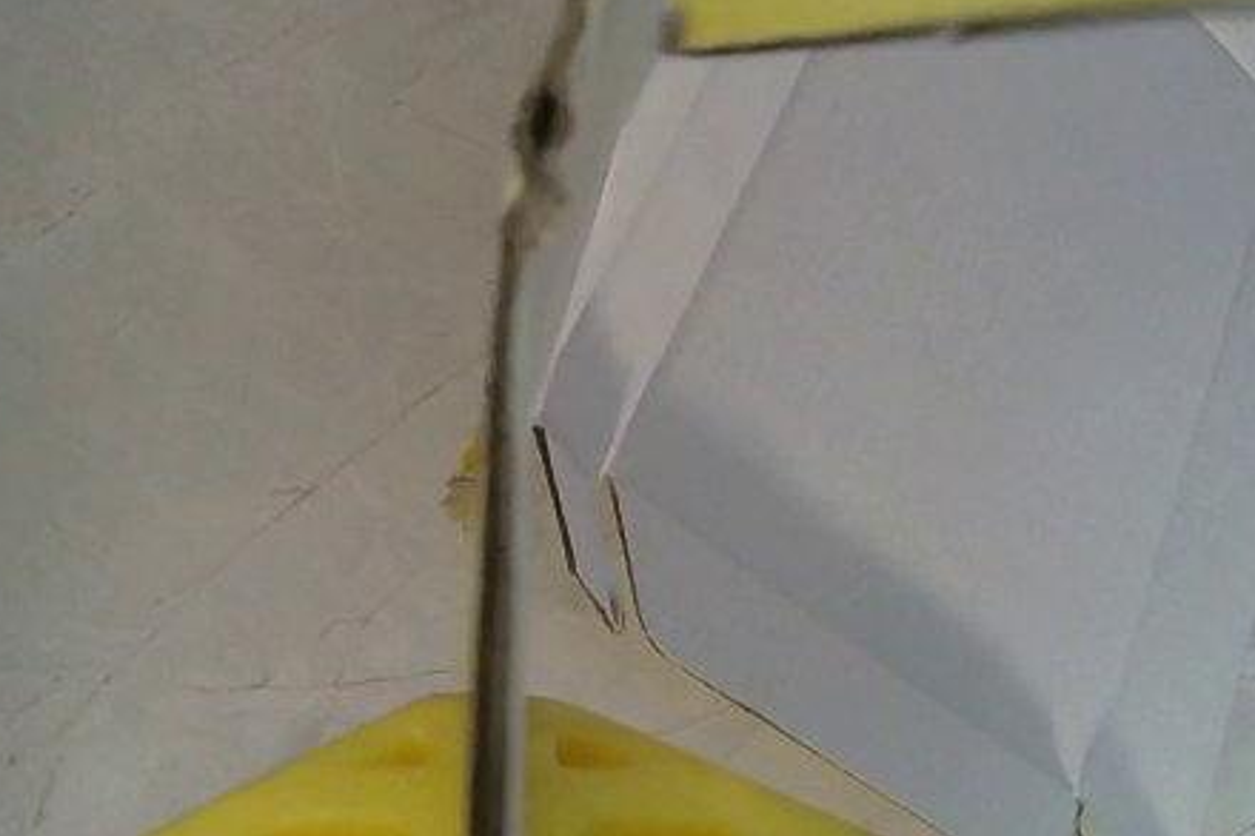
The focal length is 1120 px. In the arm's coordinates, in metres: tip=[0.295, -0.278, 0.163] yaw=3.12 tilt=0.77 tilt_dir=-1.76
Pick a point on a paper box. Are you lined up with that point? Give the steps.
Paper box: pixel (936, 323)
Where the gripper would land, going straight down: (380, 720)
Offset right in the picture: about 0.128 m
Offset up in the picture: about 0.088 m
Picture right, in the arm's axes = (cos(yaw), sin(yaw)) = (cos(3.12), sin(3.12)) = (-1.000, 0.022)
Picture up, in the arm's axes = (-sin(yaw), cos(yaw)) = (-0.022, -1.000)
Move = offset right * picture right + offset up * picture up = 0.128 * (-1.000, 0.022) + 0.088 * (-0.022, -1.000) = (-0.130, -0.085) m
Goal = tip + move = (0.295, -0.278) + (-0.130, -0.085) = (0.165, -0.363) m
Distance to move = sqrt((-0.130)^2 + (-0.085)^2) = 0.155 m
Lined up (within 0.02 m)? 0.155 >= 0.02, so no
